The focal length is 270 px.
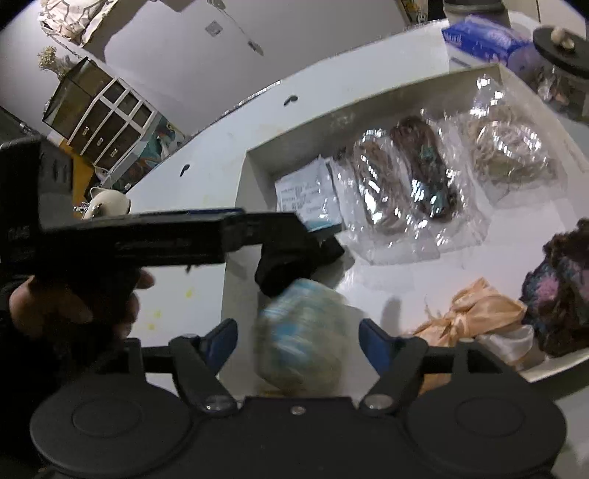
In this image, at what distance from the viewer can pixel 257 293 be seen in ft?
0.876

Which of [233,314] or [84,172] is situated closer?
[233,314]

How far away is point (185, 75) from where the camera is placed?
925mm

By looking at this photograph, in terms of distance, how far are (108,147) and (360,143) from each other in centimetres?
118.7

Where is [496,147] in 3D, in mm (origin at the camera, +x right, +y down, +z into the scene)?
(168, -93, 176)

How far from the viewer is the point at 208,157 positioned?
478mm

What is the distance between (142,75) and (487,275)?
136.6 centimetres

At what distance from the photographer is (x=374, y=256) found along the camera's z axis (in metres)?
0.231

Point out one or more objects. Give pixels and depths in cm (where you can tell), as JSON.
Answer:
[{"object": "black fabric", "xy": [291, 262], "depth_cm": 22.9}, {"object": "peach satin cloth", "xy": [467, 313], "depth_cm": 14.9}, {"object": "box", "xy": [316, 125], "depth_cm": 28.1}, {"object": "blue-patterned pouch", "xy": [300, 331]}]

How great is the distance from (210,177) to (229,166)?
0.145 ft

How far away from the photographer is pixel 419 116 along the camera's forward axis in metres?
0.243

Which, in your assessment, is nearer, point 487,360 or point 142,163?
point 487,360

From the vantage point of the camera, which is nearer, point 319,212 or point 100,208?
point 319,212

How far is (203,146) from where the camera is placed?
516 mm

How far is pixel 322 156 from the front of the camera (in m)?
0.311

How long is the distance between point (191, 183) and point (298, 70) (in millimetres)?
826

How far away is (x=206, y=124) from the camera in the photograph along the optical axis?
3.864 ft

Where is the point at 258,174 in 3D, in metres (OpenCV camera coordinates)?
(-0.051, -0.101, 0.326)
